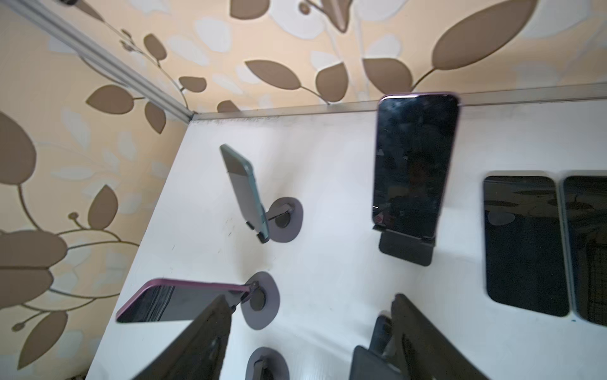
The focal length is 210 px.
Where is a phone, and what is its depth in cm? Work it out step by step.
Location: (414, 165)
Opposite edges: (402, 233), (420, 94)
Size in pixels = sqrt((420 - 402)^2 + (233 - 94)^2) = 140 px
Real size ≈ 14.4 cm
Depth = focal length * real size / size in pixels = 210 * 14.4 / 140 = 21.6 cm
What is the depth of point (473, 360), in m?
0.244
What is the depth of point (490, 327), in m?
0.246
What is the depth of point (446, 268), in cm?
28.1
